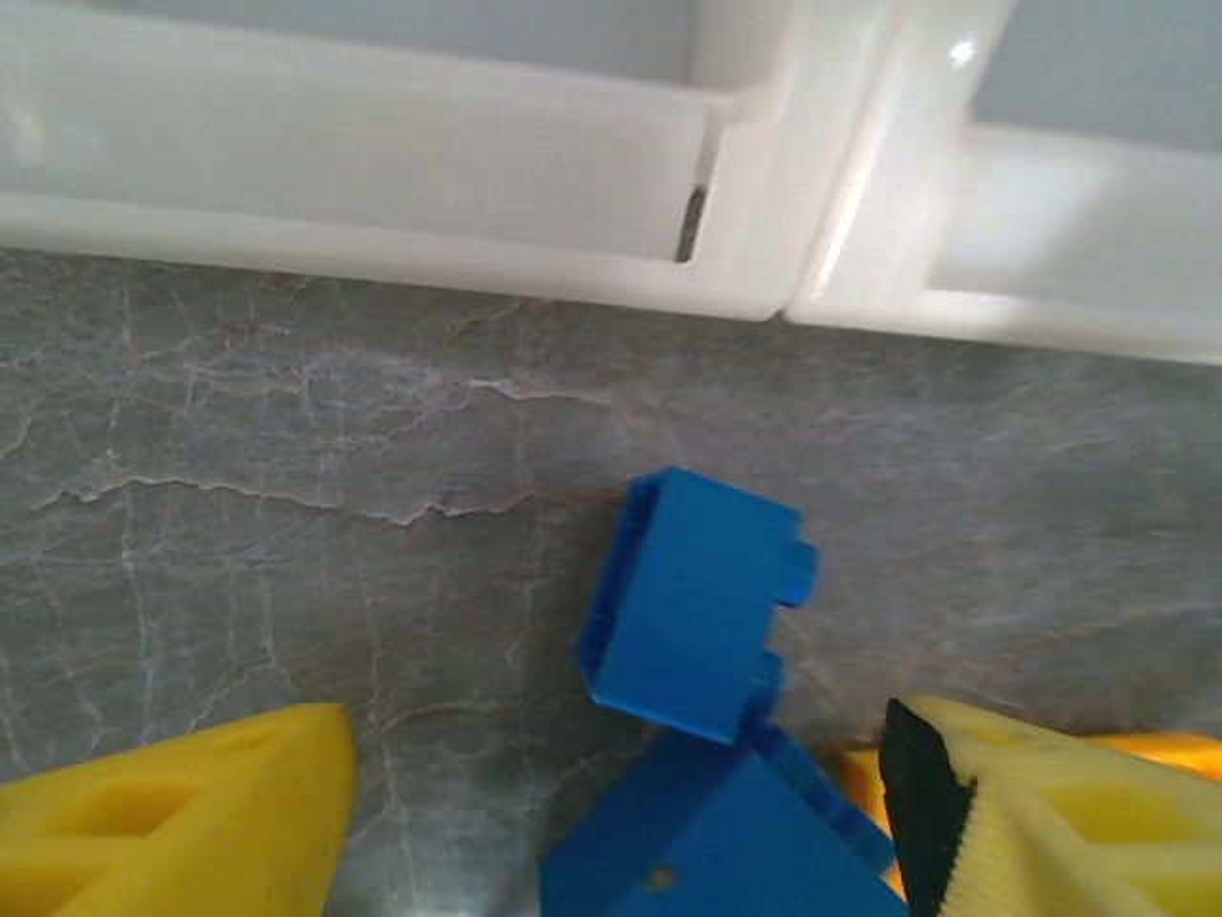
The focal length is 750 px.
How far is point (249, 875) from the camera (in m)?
0.071
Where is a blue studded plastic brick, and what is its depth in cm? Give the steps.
Location: (707, 558)
Opposite edges: (660, 721), (738, 489)
Size in the image = sqrt((738 - 660)**2 + (721 - 489)**2) = 245 px
Real size ~ 3.1 cm
Distance from the camera = focal length * real size / size in the image = 750 * 3.1 / 245 = 9.5 cm
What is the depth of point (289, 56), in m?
0.081
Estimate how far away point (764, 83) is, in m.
0.082
